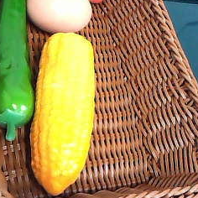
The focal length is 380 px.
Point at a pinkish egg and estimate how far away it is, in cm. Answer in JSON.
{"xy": [58, 8], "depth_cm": 33.7}
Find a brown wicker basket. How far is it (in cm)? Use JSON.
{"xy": [170, 131], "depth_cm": 33.9}
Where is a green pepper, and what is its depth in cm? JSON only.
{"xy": [12, 54], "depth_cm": 30.0}
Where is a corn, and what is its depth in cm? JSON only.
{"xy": [63, 121], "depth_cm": 27.8}
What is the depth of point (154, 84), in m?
0.355
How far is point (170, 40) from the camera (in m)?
0.353
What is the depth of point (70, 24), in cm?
34.6
